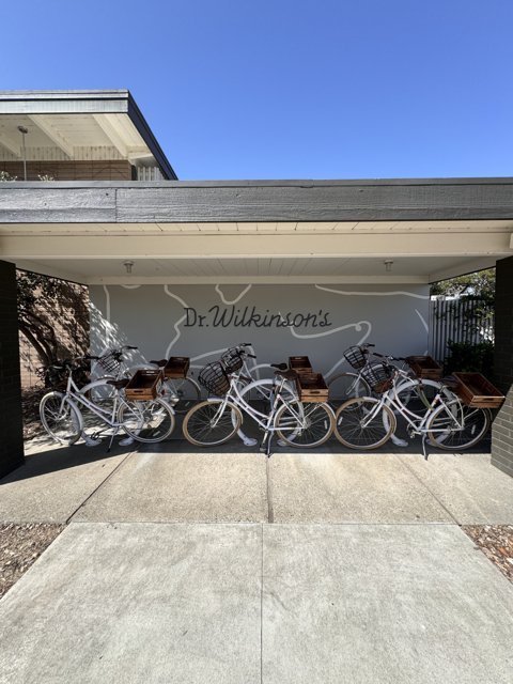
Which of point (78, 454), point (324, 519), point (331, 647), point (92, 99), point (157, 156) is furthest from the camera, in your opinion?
point (157, 156)

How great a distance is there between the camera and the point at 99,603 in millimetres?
2021

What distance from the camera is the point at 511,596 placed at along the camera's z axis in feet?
6.75

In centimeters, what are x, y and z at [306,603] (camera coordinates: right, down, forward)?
(28, 149, 201)

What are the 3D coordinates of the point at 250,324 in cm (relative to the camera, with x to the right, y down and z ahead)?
(-11, -33, 658)

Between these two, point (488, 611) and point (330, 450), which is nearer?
point (488, 611)

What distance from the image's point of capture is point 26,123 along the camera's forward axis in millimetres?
6688

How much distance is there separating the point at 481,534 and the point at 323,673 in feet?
5.51

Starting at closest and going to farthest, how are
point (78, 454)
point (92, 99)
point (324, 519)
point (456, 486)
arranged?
point (324, 519) → point (456, 486) → point (78, 454) → point (92, 99)

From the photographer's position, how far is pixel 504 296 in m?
3.67

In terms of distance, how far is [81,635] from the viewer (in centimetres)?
183

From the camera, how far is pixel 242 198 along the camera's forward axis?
2842 mm

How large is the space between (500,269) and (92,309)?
6378mm

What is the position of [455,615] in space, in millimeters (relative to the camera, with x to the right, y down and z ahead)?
(1094, 1498, 1939)

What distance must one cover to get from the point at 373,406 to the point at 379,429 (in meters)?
0.72

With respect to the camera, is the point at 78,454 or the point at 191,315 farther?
the point at 191,315

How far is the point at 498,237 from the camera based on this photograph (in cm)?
347

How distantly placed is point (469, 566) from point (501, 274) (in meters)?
2.90

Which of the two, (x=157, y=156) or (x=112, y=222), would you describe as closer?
(x=112, y=222)

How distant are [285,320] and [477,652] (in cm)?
525

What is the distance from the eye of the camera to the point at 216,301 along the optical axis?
6.55 metres

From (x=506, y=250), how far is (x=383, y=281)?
2963mm

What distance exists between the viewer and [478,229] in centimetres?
337
